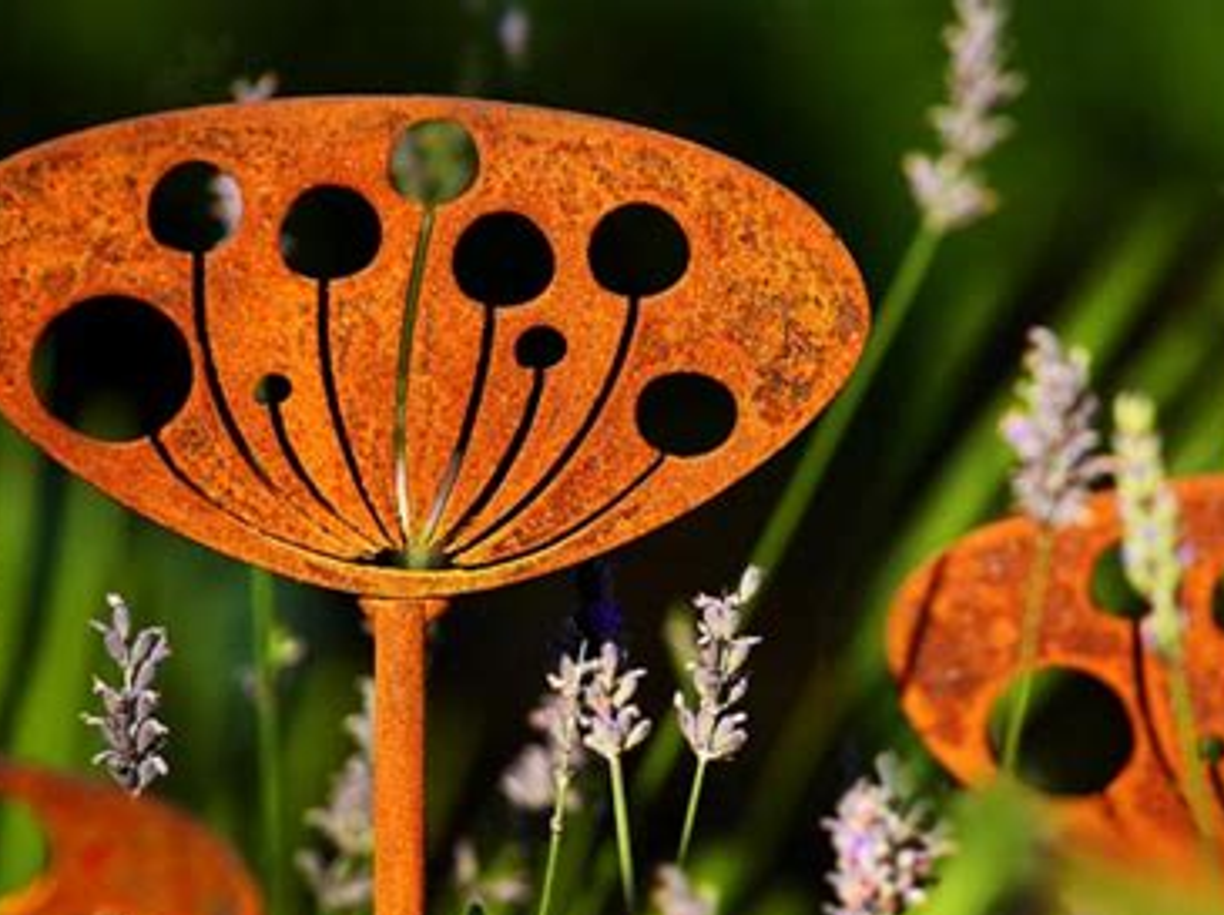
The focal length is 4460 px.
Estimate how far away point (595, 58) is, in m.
1.224
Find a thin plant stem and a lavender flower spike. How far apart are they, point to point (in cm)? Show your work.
Thin plant stem: at (846, 403), depth ≈ 101.2 cm
Lavender flower spike: at (1148, 524), depth ≈ 74.7 cm
Gap in the image plane ≈ 5.0 cm
Depth gap = 101.2 - 74.7 = 26.5 cm
Distance = √(gap in the image plane² + depth gap²) = √(5.0² + 26.5²) = 27.0 cm
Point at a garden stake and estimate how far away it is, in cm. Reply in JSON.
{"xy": [394, 400], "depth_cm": 80.3}
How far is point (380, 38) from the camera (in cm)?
122.3
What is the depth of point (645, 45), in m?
1.228
